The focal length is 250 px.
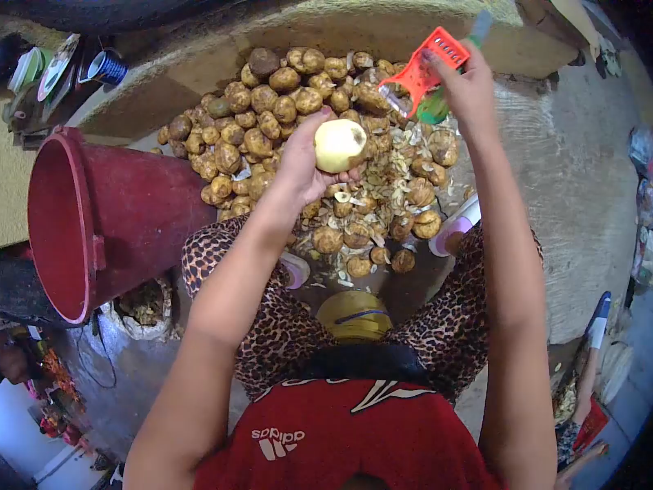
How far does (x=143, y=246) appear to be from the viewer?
0.449 meters

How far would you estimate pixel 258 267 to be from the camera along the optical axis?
28.7 cm

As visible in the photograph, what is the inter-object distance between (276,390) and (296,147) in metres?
0.271

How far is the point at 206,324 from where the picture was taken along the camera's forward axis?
0.862ft

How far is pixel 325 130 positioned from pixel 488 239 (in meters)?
0.220

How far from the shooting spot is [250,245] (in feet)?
0.896

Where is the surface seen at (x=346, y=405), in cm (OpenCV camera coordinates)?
(2.5, 16.6, 22.4)

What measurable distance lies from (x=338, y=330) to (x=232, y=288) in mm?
295

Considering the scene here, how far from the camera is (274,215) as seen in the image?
0.273 meters

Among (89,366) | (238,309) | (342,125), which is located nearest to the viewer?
(342,125)

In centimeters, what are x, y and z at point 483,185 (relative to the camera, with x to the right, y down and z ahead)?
(17.0, -6.2, 22.7)

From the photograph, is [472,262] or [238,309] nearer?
[238,309]

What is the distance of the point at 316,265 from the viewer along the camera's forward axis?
77.8cm

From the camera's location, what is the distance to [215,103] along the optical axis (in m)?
0.555

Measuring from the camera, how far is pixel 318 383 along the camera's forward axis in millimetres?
262

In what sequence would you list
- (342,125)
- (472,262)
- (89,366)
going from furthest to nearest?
(89,366) > (472,262) > (342,125)

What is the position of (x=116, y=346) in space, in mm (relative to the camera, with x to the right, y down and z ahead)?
(-1148, 581, 948)

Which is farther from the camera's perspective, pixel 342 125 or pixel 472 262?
pixel 472 262

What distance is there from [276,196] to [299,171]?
0.125 feet

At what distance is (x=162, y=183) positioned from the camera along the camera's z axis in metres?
0.493

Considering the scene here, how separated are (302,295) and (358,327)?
32.8 cm

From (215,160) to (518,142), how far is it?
35.66 inches
